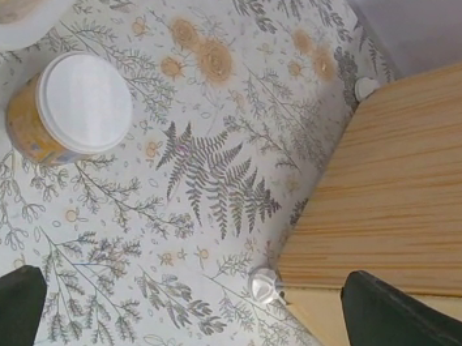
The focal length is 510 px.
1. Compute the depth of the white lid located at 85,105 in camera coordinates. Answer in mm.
326 mm
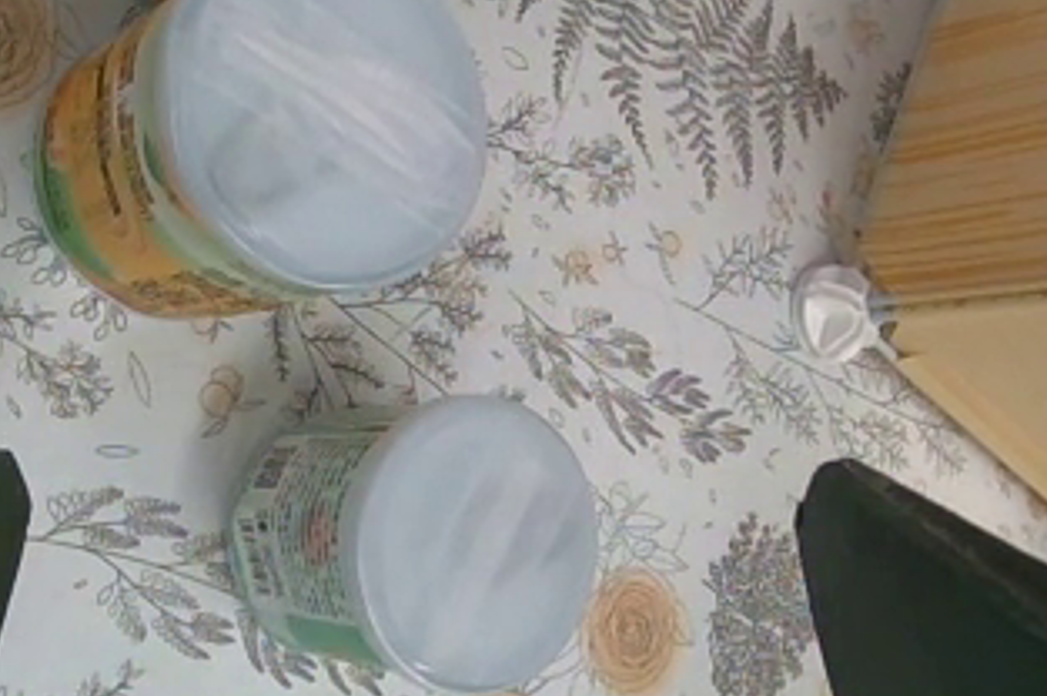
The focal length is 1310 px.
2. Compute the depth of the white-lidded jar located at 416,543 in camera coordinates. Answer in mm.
286 mm
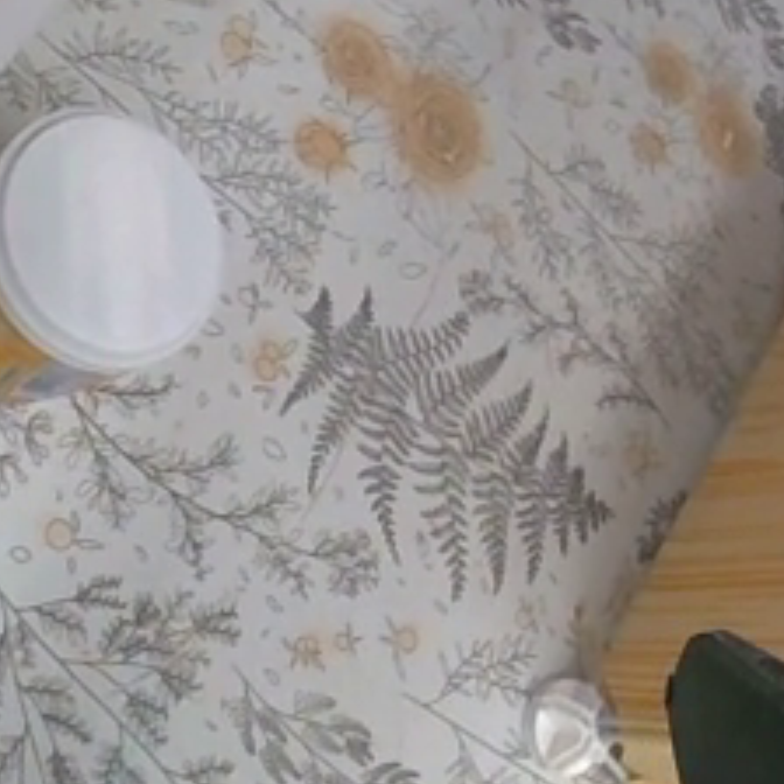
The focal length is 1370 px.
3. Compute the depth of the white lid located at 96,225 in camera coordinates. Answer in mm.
336 mm
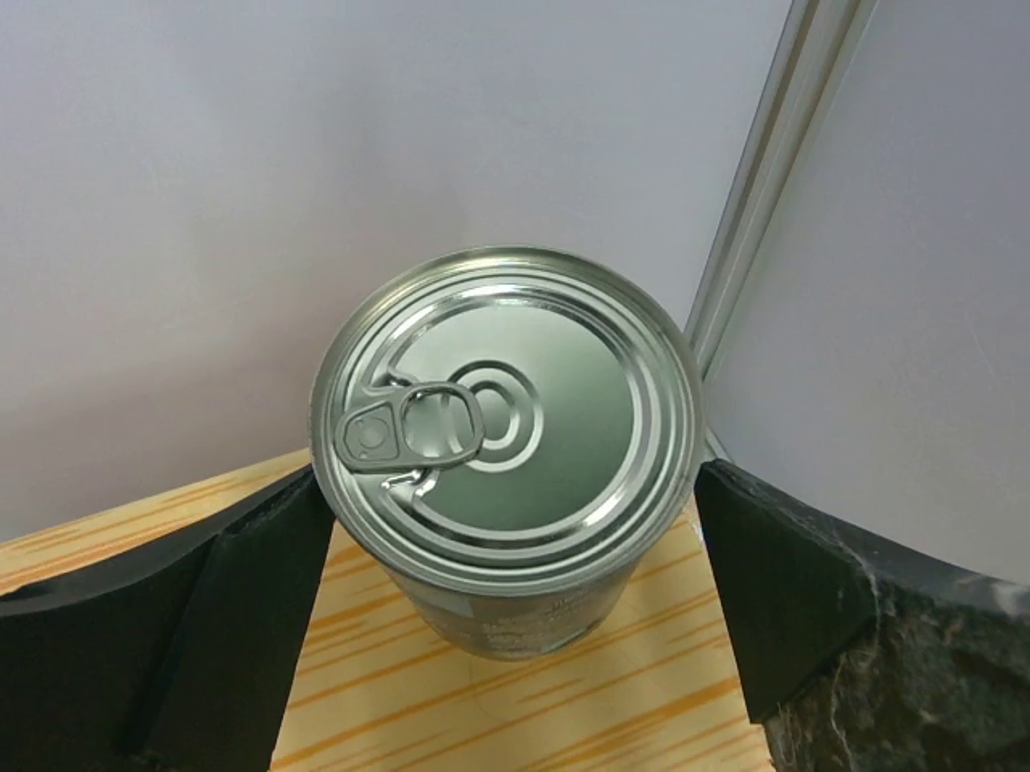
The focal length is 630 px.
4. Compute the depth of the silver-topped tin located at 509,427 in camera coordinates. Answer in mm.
125 mm
